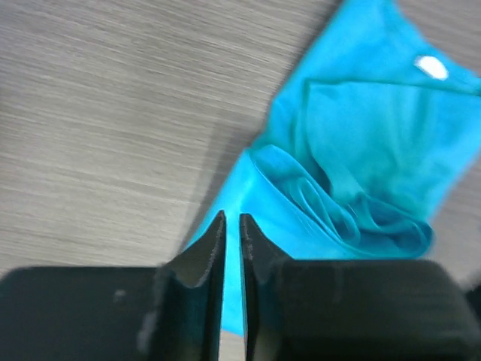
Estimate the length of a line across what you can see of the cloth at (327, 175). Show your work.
Actual size: about 20.7 cm
Edge pixels: (260, 135), (431, 238)
Size in pixels = sqrt((431 - 260)^2 + (238 - 135)^2) = 200 px
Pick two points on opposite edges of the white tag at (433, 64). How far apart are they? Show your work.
Actual size: about 1.9 cm
Edge pixels: (427, 74), (438, 58)
Size in pixels = sqrt((438 - 427)^2 + (74 - 58)^2) = 19 px
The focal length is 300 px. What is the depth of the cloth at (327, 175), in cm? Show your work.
Distance = focal length * actual size / size in pixels = 300 * 20.7 / 200 = 31.1 cm
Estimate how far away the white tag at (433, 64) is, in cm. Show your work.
Distance = focal length * actual size / size in pixels = 300 * 1.9 / 19 = 30.0 cm
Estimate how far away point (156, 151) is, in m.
0.28
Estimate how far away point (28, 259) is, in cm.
28.4
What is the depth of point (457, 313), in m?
0.03
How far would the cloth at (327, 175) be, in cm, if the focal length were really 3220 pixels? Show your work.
Distance = focal length * actual size / size in pixels = 3220 * 20.7 / 200 = 333.3 cm
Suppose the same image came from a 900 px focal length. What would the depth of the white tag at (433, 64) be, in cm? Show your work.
Distance = focal length * actual size / size in pixels = 900 * 1.9 / 19 = 90.0 cm
